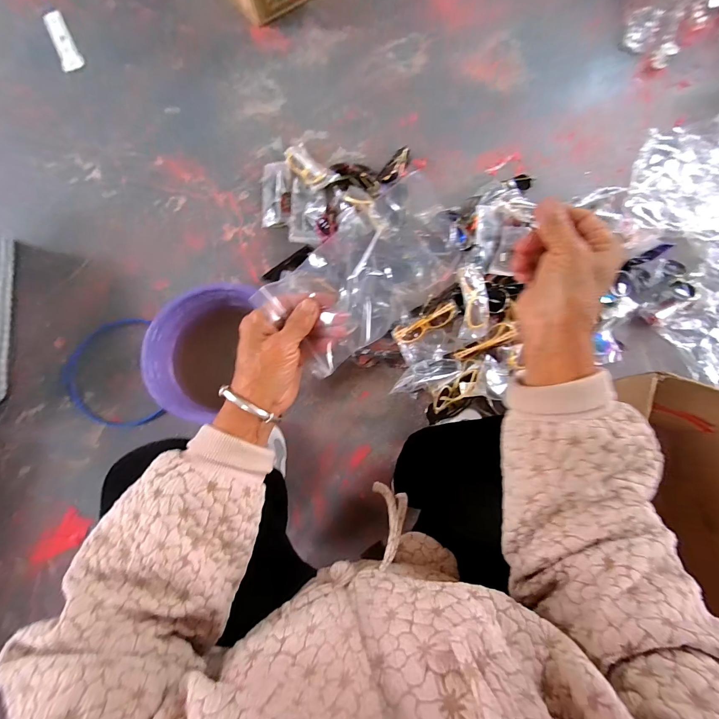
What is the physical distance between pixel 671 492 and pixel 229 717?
2.781 ft

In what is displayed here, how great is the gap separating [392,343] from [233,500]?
56.8 centimetres

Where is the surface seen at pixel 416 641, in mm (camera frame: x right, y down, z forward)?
(33, 161, 190)

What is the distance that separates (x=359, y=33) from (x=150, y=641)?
4.865 ft

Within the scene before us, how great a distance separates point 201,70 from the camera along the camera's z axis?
40.32 inches

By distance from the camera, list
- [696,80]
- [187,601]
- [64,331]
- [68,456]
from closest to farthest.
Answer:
[187,601] → [68,456] → [64,331] → [696,80]

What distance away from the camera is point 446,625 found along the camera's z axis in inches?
7.74

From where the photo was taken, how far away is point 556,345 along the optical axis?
0.247 m

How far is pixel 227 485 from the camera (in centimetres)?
25.5

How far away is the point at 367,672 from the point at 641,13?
1.736 metres

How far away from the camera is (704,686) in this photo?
167 millimetres

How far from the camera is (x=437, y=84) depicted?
971mm

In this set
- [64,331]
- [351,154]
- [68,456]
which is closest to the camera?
[68,456]

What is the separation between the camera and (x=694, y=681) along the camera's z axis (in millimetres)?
170

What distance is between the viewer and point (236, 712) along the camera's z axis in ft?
0.517

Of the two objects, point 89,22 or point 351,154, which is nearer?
point 351,154

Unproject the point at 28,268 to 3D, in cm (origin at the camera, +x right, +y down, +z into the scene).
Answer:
(-78.9, -21.8, 81.5)

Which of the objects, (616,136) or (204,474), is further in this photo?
(616,136)

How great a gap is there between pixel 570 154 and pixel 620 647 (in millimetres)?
1143

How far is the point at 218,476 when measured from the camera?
255 mm

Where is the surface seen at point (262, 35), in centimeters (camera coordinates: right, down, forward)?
(-30.8, -103.6, 106.6)

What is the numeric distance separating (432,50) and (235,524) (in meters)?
1.365

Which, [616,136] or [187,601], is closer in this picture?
[187,601]
